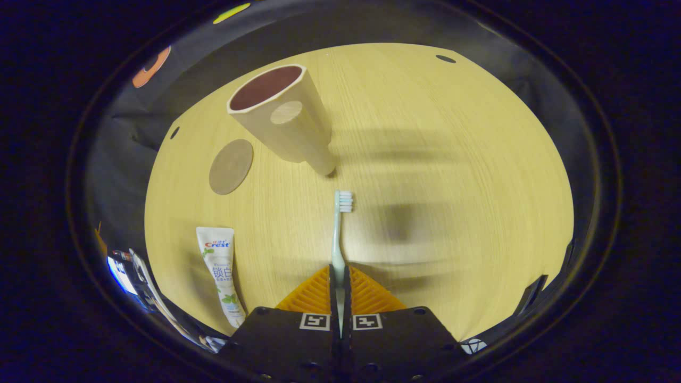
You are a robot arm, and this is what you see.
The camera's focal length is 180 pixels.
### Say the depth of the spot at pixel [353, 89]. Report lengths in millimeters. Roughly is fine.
Approx. 207 mm

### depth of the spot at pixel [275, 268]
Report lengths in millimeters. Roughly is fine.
Approx. 158 mm

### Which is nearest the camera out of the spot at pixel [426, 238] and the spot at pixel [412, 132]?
The spot at pixel [426, 238]

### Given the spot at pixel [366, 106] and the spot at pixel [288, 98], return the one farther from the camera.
The spot at pixel [366, 106]

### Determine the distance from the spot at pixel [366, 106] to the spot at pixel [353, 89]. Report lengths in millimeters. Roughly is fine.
Approx. 52 mm

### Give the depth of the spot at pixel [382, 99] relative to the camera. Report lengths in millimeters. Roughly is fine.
Approx. 193 mm

